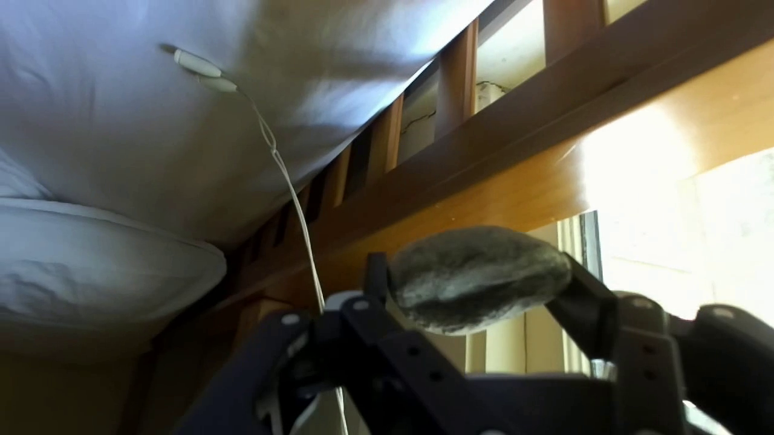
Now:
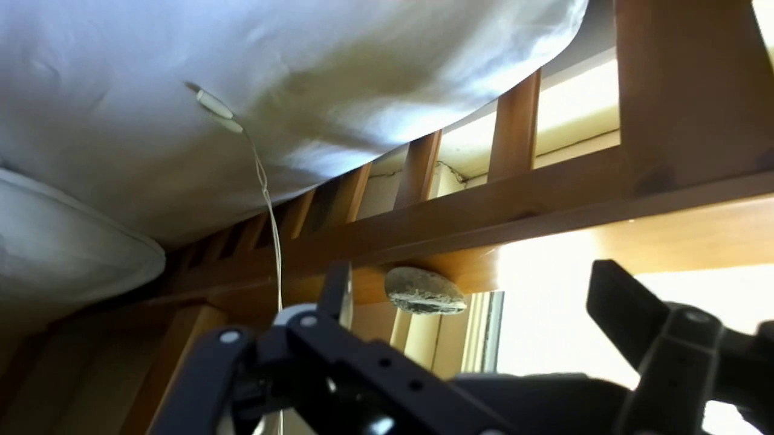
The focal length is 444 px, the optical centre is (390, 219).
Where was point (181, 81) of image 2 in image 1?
[154, 46]
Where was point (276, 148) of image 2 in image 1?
[282, 103]
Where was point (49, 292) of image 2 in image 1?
[126, 312]
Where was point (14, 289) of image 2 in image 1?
[93, 315]
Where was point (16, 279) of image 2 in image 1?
[92, 305]
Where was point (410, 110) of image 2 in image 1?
[423, 2]
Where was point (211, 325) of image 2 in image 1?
[272, 315]
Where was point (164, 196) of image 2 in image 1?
[199, 194]
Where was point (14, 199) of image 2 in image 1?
[68, 228]
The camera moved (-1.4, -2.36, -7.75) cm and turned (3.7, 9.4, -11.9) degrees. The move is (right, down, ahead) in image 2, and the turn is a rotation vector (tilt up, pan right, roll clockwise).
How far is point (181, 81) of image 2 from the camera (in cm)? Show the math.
In image 1: (154, 46)
Lens distortion: small
With the camera's turn undone = (154, 46) rotated by (-3.7, -9.4, 11.9) degrees = (103, 7)
Shift in x = 103 - 181 = -78 px
Pixels from centre = 103 - 390 = -287 px
Depth = (focal length × move right - pixels from centre × move ahead) / shift = (444 × (-1.4) - (-287) × (-7.75)) / (-78) = (-621.6 - 2224.25) / (-78) = -2845.85 / (-78) = 36.5 cm
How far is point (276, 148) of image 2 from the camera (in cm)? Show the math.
In image 1: (282, 103)
Lens distortion: small
With the camera's turn undone = (282, 103) rotated by (-3.7, -9.4, 11.9) degrees = (229, 100)
Shift in y = 100 - 148 = -48 px
Pixels from centre = 100 - 219 = -119 px
Depth = (focal length × move down - pixels from centre × move ahead) / shift = (444 × (-2.36) - (-119) × (-7.75)) / (-48) = (-1047.84 - 922.25) / (-48) = -1970.09 / (-48) = 41.0 cm
